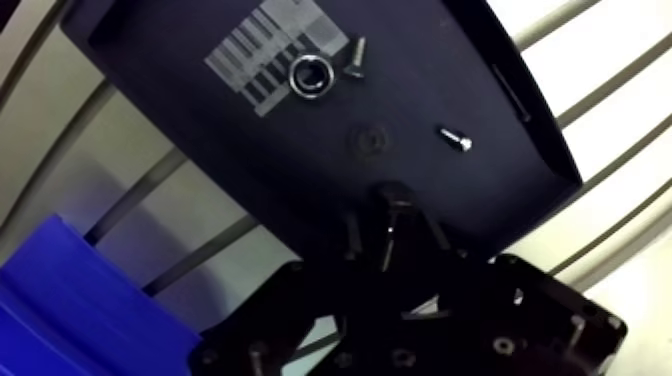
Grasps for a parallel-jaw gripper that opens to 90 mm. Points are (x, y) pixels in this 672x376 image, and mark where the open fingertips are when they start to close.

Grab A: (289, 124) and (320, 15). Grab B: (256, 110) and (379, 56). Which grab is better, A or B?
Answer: A

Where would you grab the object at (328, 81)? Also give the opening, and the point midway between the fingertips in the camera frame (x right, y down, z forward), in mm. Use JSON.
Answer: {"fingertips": [[305, 132], [319, 10]], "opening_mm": 52, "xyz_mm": [-4, -49, 151]}

